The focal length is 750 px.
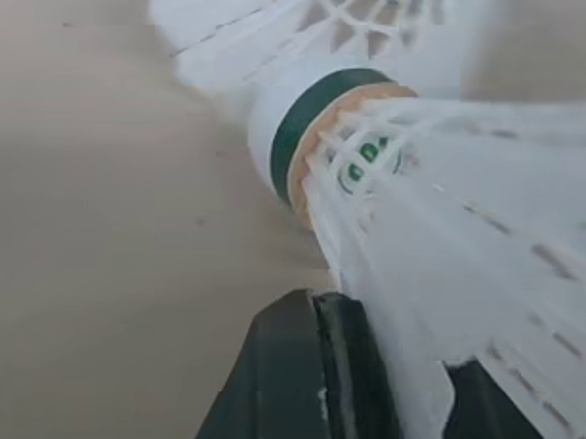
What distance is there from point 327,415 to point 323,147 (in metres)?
0.06

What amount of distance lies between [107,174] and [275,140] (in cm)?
2.9

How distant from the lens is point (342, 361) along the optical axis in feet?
0.23

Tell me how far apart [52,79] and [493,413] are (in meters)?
0.10

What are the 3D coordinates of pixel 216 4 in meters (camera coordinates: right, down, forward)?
(-0.015, -0.042, 0.148)

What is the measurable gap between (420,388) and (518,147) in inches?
1.57

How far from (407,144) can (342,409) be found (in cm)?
5.1

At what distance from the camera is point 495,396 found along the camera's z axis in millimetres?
76

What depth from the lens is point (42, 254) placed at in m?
0.11

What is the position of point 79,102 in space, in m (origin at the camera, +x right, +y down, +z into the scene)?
(-0.039, -0.022, 0.137)

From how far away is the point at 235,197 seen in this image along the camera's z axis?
4.77 inches

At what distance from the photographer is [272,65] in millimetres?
141

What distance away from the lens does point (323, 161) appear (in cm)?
11.1

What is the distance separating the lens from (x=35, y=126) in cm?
13.1

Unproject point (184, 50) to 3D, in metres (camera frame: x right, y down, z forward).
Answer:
(-0.021, -0.033, 0.147)

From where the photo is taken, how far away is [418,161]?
0.338 feet

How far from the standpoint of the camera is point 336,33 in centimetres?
14.9

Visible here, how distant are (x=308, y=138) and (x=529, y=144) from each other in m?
0.03
